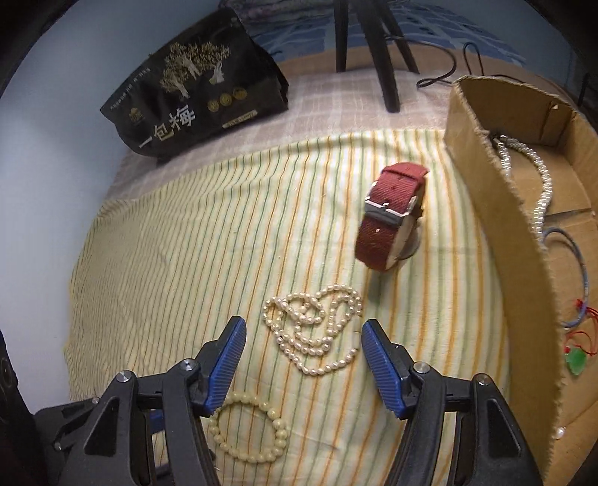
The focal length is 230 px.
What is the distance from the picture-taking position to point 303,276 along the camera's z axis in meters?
0.147

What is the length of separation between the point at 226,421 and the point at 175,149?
32.8 cm

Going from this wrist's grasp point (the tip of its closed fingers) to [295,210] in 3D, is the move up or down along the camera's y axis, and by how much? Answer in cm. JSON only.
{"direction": "up", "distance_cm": 7.2}

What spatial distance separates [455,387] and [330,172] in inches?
6.26

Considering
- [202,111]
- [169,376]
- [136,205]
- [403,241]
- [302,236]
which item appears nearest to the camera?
[169,376]

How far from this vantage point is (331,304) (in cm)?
13.4

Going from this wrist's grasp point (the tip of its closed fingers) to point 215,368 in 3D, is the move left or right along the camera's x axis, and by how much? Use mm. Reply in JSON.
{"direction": "left", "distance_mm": 33}

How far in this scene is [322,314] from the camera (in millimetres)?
134

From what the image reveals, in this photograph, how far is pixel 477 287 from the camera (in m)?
0.106

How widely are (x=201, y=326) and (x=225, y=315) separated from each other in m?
0.025

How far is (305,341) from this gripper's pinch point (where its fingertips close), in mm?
12

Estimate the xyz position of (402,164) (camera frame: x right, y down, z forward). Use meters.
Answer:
(0.052, -0.049, 0.102)

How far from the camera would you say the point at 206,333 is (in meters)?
0.157

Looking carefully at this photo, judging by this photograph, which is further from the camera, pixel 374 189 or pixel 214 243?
pixel 214 243

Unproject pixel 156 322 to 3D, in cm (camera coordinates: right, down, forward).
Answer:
(-13.6, 5.8, 17.9)

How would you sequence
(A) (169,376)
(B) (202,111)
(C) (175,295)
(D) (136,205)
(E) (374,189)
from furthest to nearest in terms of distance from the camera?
(D) (136,205) → (B) (202,111) → (C) (175,295) → (E) (374,189) → (A) (169,376)

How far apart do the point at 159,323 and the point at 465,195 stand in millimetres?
269

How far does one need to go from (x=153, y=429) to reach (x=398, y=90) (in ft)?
1.243

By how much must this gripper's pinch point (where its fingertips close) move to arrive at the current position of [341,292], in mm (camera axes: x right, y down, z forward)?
(23, -17, 6)

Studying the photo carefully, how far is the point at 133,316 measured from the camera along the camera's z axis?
0.631ft

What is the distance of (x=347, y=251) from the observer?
0.471 feet

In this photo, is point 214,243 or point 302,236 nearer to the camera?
point 302,236

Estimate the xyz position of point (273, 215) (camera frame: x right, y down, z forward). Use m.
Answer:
(-0.021, -0.034, 0.171)

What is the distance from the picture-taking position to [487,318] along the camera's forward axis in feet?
0.320

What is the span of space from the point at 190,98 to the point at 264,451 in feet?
1.140

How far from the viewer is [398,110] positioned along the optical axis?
7.02 inches

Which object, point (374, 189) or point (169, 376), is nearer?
point (169, 376)
